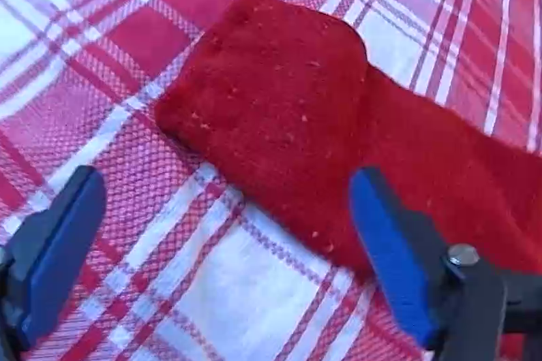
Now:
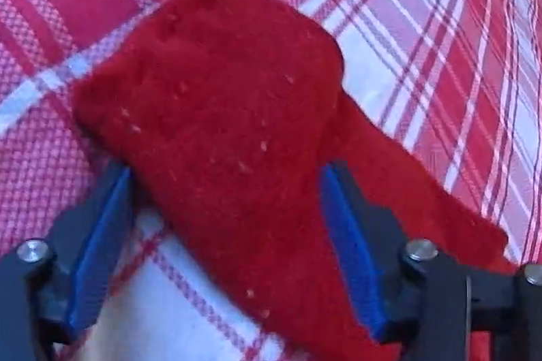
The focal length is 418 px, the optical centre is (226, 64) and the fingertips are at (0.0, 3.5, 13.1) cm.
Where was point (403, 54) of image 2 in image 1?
[424, 24]
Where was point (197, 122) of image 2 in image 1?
[250, 113]
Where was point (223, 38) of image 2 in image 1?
[259, 48]
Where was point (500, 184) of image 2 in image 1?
out of view
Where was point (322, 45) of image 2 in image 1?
[344, 37]
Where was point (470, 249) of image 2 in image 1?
[518, 181]
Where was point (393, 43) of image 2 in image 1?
[413, 17]
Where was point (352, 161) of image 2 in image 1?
[386, 123]
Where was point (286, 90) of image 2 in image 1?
[319, 77]
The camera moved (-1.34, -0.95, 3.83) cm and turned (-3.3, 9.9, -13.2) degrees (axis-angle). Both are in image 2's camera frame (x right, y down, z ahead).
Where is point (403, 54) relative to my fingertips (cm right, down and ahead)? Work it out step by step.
Match in image 1: (424, 24)
Lens distortion: too large to triangulate
Estimated depth ≈ 22.0 cm
Right of the camera ≈ 9.9 cm
Down from the camera ≈ -0.6 cm
From the fingertips = (right, down, depth) - fingertips = (9.9, -0.6, 22.0) - (0.0, 3.5, 13.1) = (9.9, -4.1, 8.9) cm
Between the fingers? no
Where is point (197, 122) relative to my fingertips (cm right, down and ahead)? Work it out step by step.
Match in image 1: (250, 113)
Lens distortion: small
Without the rotation = (250, 113) rotated by (3.3, -9.9, 13.2) degrees = (169, 85)
Parallax in y = 85 - 122 = -37 px
Pixels from centre = 85 - 64 = 21 px
Depth = (focal length · move down - pixels from centre · move ahead) / parallax = (418 · (-0.95) - 21 · 3.83) / (-37) = (-397.1 - 80.43) / (-37) = -477.53 / (-37) = 12.9 cm
Right of the camera = (x - centre x) · depth / focal length = (197 - 226) · 12.9 / 418 = -0.9 cm
Down from the camera = (y - centre y) · depth / focal length = (122 - 64) · 12.9 / 418 = 1.8 cm
From the fingertips = (right, down, depth) - fingertips = (-0.9, 1.8, 12.9) - (0.0, 3.5, 13.1) = (-0.9, -1.7, -0.2) cm
Between the fingers? maybe
